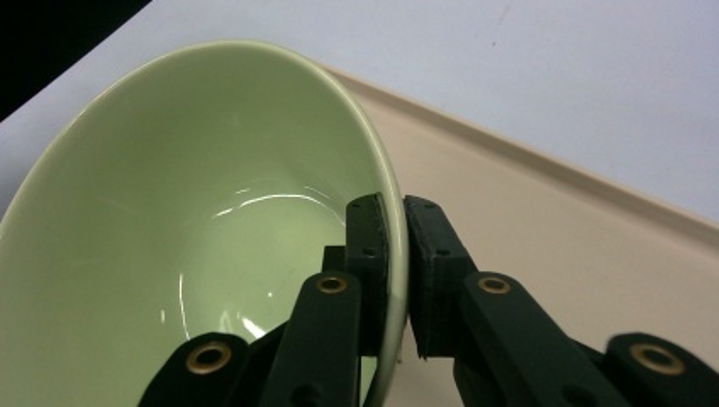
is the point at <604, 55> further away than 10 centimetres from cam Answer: yes
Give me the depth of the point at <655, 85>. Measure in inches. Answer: 7.6 inches
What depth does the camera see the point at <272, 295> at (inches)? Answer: 5.1 inches
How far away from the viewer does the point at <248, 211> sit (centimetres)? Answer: 13.1 centimetres
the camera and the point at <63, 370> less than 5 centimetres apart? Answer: no
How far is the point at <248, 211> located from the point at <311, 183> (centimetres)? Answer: 2.7 centimetres
